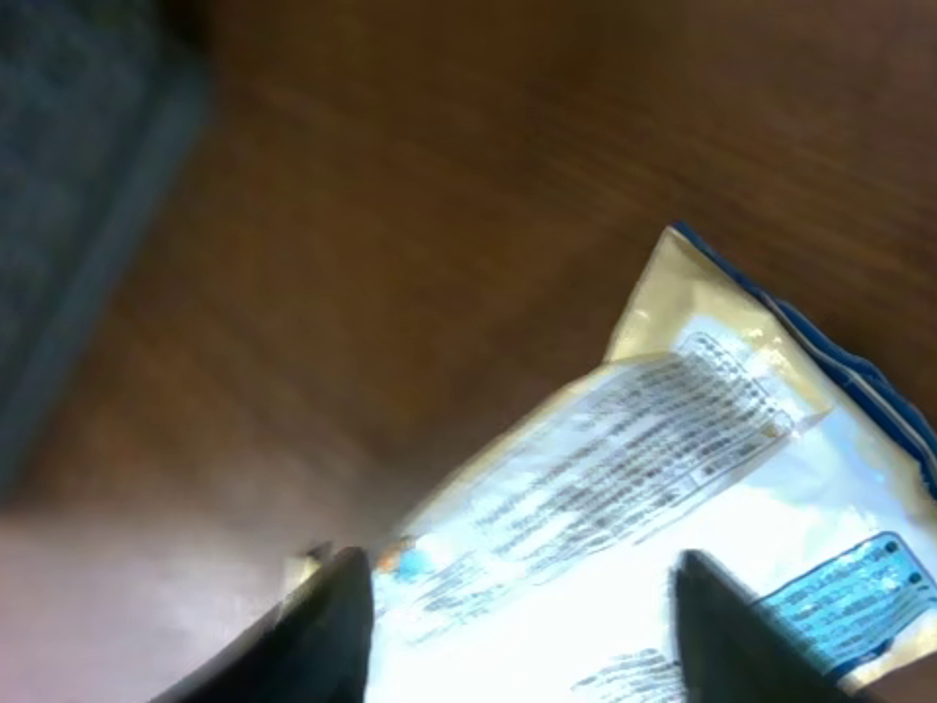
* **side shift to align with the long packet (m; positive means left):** -0.054
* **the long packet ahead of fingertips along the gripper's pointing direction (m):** 0.064
